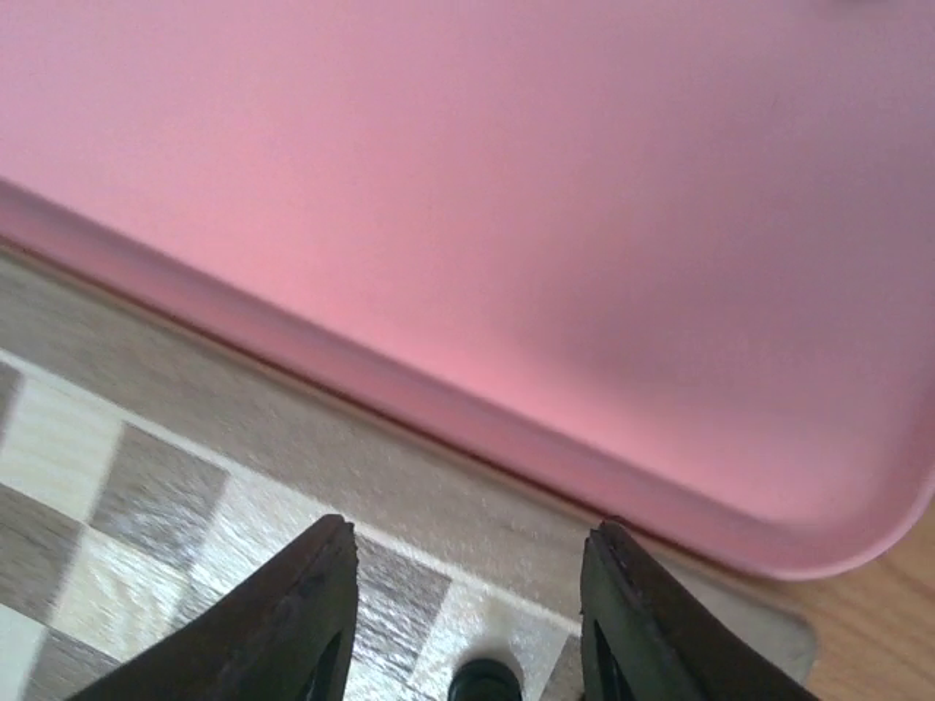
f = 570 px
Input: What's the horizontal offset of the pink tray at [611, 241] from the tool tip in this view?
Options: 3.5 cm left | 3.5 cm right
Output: 3.5 cm right
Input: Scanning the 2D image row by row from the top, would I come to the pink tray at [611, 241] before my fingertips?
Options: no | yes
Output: yes
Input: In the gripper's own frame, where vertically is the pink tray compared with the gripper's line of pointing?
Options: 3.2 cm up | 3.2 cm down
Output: 3.2 cm up
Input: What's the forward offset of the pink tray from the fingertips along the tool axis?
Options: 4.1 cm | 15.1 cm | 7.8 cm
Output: 7.8 cm
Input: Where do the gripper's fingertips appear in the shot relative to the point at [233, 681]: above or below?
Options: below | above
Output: above
